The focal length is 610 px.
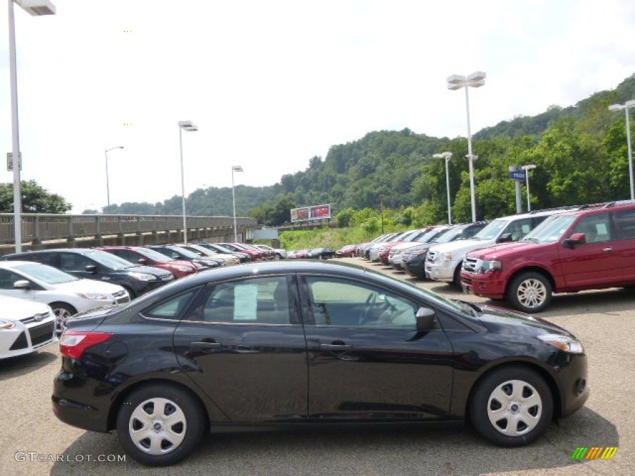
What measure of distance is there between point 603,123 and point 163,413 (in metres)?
74.7

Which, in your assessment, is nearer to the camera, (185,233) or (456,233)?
(456,233)

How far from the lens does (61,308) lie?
1011cm

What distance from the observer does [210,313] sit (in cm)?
462

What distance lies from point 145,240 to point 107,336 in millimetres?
32316

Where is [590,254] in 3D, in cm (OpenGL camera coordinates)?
(460, -28, -1030)

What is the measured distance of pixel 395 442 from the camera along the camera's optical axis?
473cm

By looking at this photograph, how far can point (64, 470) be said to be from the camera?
14.7 ft

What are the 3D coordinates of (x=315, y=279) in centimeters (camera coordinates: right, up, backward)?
(-2, -32, -470)

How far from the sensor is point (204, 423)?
450 centimetres

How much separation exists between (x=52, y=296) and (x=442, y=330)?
768cm

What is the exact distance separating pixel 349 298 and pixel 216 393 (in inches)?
47.6

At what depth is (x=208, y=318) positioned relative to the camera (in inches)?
181

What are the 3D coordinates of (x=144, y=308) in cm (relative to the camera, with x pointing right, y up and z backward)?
(-133, -55, -469)

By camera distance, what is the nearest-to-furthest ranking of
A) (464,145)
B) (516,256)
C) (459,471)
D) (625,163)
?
(459,471)
(516,256)
(625,163)
(464,145)

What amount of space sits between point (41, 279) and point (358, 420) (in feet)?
25.8

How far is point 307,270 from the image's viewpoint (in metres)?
4.76

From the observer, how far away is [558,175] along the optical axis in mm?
52031

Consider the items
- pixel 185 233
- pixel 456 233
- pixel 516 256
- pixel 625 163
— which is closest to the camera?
pixel 516 256

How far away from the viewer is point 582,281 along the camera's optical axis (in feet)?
33.9

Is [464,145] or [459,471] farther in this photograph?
[464,145]

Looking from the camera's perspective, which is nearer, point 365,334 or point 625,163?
point 365,334

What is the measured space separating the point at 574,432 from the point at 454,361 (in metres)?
1.23
